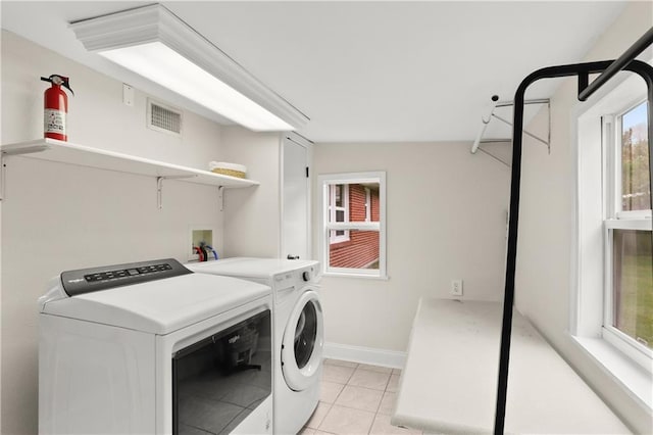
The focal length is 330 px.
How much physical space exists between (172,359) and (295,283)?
0.99 m

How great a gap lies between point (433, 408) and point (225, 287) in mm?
1062

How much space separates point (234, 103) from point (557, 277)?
2.15 meters

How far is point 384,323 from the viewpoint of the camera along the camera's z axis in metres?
3.33

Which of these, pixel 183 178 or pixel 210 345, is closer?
pixel 210 345

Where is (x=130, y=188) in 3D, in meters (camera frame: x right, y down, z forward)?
(-1.19, -0.18, 2.01)

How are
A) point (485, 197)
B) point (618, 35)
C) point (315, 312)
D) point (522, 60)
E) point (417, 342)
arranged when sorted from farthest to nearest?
1. point (485, 197)
2. point (315, 312)
3. point (417, 342)
4. point (522, 60)
5. point (618, 35)

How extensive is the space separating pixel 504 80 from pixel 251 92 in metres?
1.39

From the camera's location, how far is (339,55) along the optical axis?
5.08 feet

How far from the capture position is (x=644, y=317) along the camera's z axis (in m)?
1.28

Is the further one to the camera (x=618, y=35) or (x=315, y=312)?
(x=315, y=312)

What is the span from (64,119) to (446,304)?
2.83 meters

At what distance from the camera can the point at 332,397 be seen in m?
2.70

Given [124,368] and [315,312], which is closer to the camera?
[124,368]

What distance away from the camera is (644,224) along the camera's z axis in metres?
1.22

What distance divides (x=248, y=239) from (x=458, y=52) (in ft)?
6.72

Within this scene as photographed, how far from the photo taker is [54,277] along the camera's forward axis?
158 cm

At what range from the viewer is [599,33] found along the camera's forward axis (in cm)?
132

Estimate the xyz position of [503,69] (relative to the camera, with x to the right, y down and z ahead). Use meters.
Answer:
(0.88, -0.74, 1.65)

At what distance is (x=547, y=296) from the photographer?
2002 millimetres

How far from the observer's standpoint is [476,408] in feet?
4.04

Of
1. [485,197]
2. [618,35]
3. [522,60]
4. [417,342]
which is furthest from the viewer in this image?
[485,197]

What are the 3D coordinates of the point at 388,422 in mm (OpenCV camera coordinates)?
(449, 1487, 2404)
